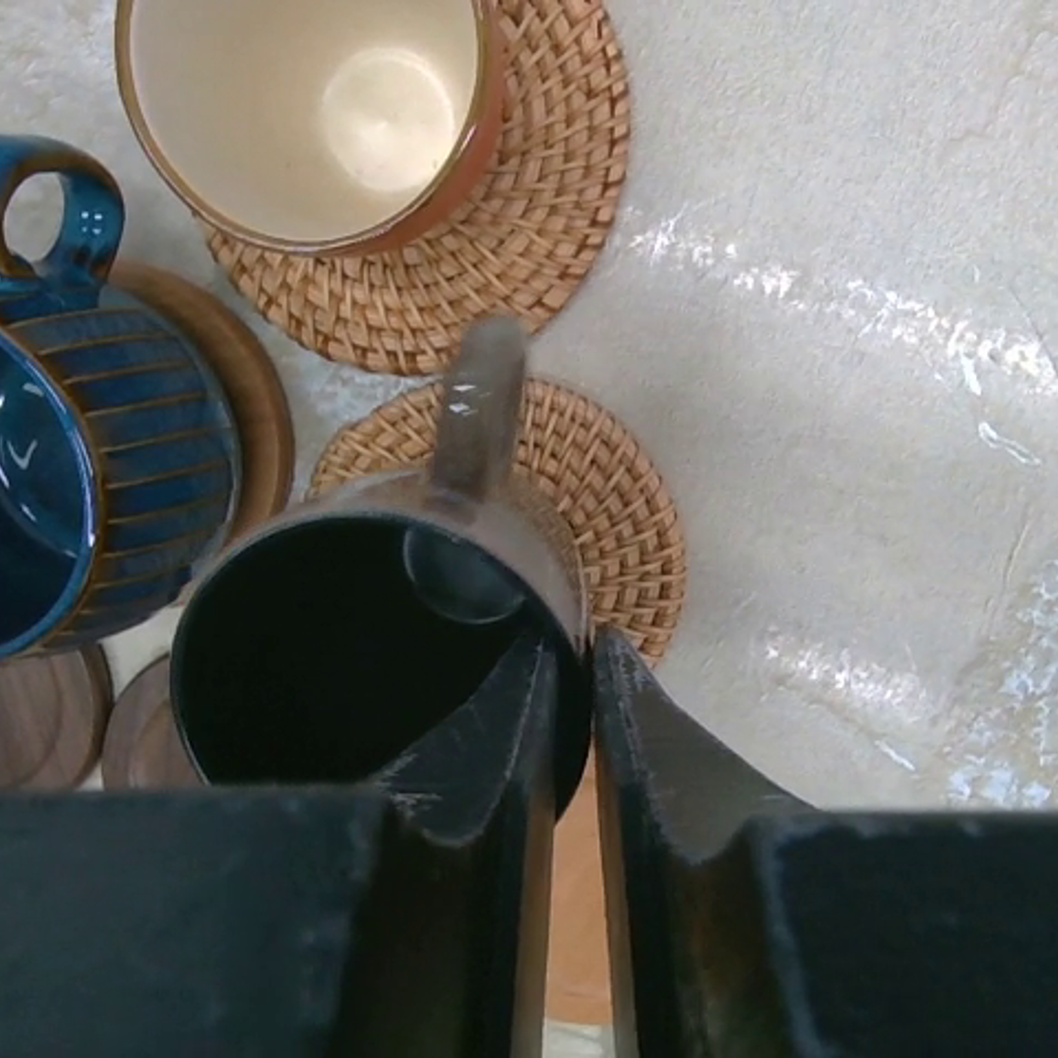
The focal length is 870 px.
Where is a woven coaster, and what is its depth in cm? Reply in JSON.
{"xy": [519, 243], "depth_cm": 20.1}
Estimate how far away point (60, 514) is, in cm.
22.2
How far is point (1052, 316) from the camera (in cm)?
19.9
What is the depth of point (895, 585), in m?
0.217
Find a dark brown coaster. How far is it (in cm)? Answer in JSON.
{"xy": [16, 726], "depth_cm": 24.3}
